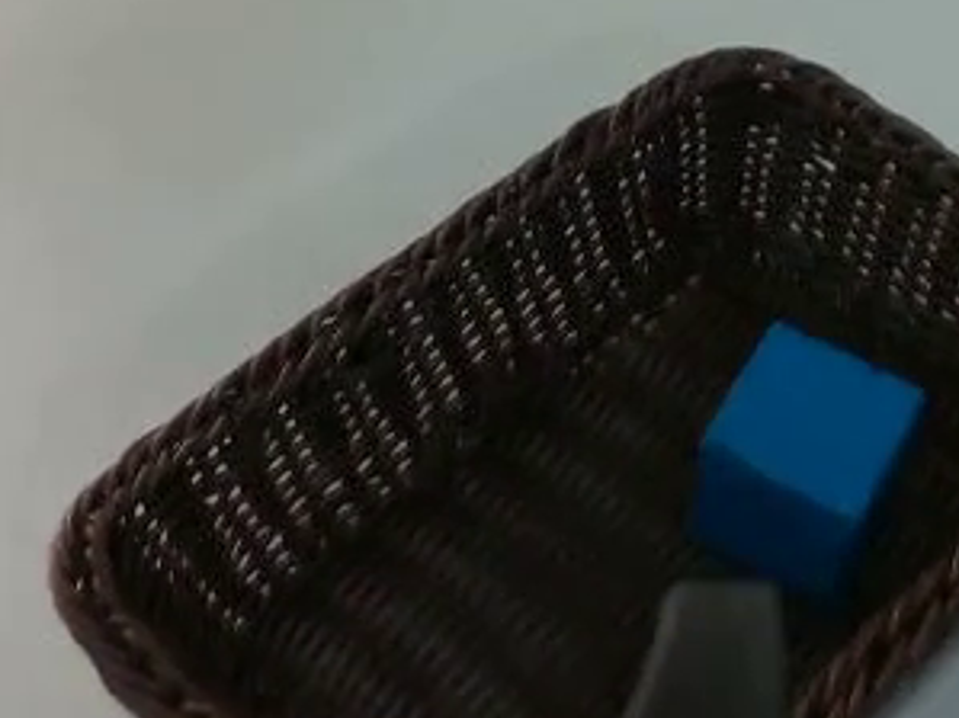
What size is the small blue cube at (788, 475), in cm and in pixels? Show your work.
Actual size ≈ 7.0 cm
Opposite edges: (747, 566), (845, 354)
Size in pixels = √((845 - 747)² + (566 - 354)²) = 234 px
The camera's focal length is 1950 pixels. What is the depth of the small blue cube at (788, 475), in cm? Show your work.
Distance from the camera = focal length × actual size / size in pixels = 1950 × 7.0 / 234 = 58.3 cm
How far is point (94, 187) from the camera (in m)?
0.701
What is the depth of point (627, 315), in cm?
65.4
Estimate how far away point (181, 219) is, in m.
0.692
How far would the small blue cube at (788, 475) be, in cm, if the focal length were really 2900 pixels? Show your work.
Distance from the camera = focal length × actual size / size in pixels = 2900 × 7.0 / 234 = 86.8 cm
